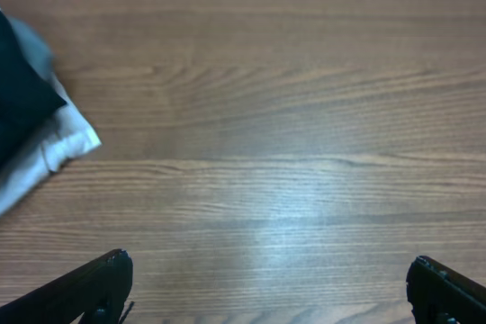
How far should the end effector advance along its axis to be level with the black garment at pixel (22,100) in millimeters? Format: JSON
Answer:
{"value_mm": 157}
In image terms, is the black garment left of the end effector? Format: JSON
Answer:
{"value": true}
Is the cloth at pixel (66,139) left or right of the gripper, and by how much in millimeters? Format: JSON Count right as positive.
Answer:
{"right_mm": -209}
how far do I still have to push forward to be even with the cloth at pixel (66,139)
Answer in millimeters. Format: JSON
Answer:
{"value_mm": 204}
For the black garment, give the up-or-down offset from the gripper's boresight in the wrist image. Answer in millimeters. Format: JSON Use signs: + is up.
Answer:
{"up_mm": 15}
